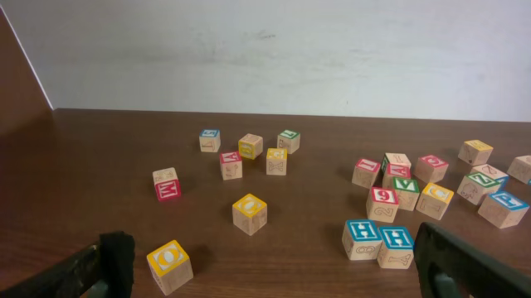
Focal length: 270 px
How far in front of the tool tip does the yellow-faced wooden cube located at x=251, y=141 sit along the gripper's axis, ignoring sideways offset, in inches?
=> Around 13.4 in
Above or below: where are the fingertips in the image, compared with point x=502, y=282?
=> Above
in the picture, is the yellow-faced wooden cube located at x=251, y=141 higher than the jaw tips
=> Yes
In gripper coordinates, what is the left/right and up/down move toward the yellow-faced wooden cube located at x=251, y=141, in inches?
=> 0.9 in to the left, 4.6 in down
